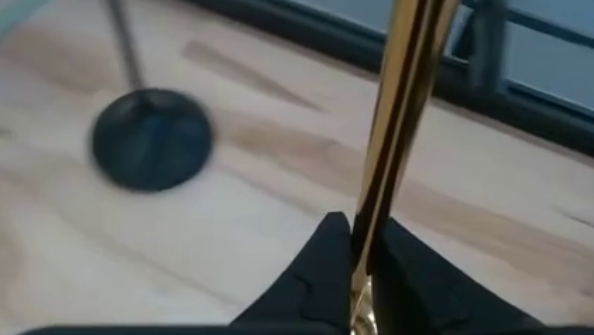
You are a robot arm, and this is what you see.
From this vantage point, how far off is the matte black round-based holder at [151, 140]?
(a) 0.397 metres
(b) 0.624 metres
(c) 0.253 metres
(c) 0.253 metres
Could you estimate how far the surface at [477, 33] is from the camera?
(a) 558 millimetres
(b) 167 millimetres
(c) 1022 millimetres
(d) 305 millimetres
(d) 305 millimetres
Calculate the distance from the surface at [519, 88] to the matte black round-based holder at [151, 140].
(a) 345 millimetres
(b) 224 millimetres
(b) 224 millimetres
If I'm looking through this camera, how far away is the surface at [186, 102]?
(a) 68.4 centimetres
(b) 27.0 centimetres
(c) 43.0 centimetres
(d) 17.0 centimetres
(b) 27.0 centimetres
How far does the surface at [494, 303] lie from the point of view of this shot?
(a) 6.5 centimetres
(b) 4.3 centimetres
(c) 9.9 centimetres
(a) 6.5 centimetres
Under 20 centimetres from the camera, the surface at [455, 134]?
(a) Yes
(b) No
(b) No
